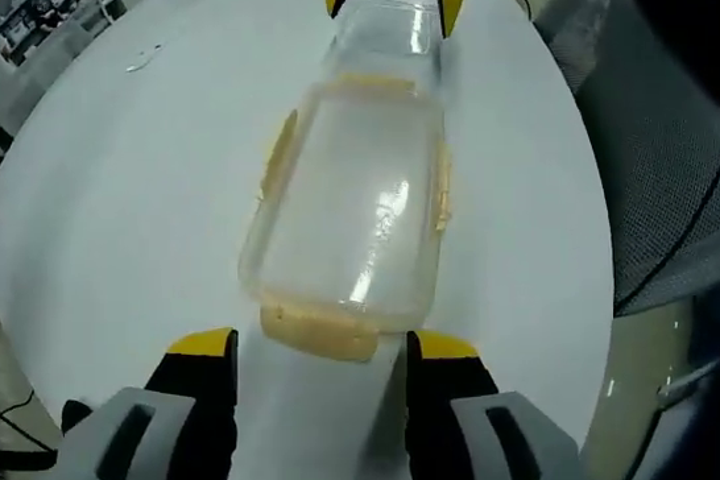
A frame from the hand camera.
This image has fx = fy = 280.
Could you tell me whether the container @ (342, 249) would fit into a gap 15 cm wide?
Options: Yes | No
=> Yes
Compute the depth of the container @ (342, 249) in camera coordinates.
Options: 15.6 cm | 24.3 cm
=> 15.6 cm
